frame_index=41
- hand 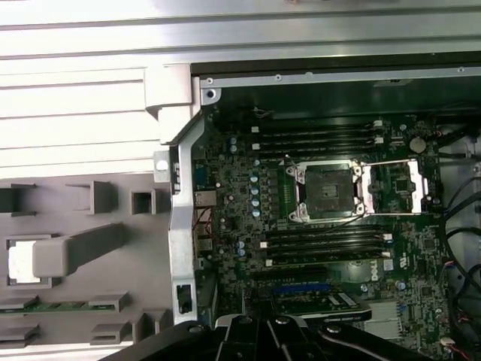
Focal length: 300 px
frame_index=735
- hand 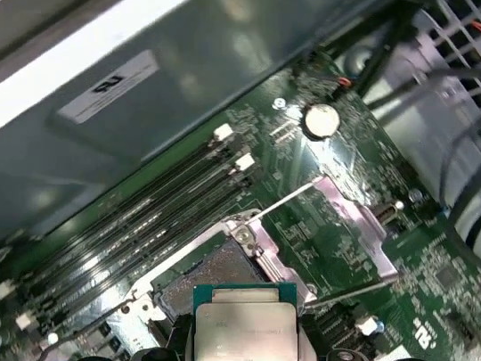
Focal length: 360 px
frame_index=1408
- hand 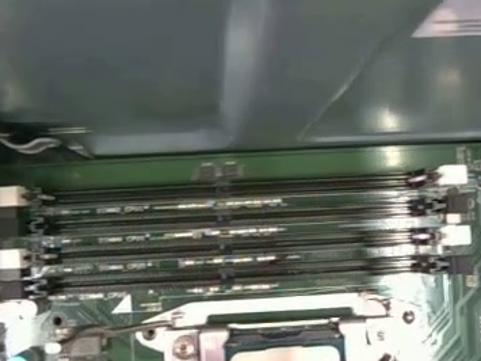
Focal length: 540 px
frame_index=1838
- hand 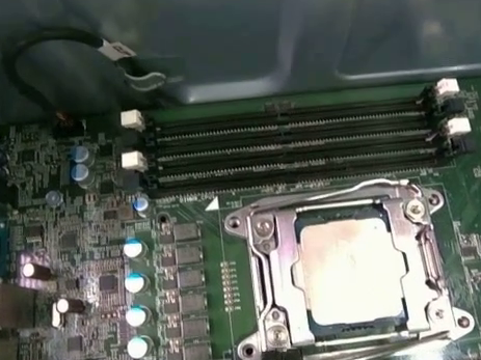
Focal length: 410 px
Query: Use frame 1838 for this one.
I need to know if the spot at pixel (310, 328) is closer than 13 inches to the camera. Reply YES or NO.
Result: YES
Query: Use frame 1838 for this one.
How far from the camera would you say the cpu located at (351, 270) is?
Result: The range from the camera to the cpu located at (351, 270) is 7 inches.
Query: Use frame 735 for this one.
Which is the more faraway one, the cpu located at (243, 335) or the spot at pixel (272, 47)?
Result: Comparing the cpu located at (243, 335) with the spot at pixel (272, 47), the object at greater depth is the spot at pixel (272, 47).
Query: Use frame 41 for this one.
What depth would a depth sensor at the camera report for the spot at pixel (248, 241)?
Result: The spot at pixel (248, 241) is at a depth of 14 inches.
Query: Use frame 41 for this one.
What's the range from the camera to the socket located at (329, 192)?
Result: From where the picture was taken, the socket located at (329, 192) is about 14 inches away.
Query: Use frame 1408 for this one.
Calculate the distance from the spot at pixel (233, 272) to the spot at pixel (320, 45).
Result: The distance separating the spot at pixel (233, 272) and the spot at pixel (320, 45) is roughly 4 inches.
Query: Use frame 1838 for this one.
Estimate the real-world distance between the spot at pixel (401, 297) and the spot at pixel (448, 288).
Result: The spot at pixel (448, 288) lies at a distance from the spot at pixel (401, 297) of about 1 inch.
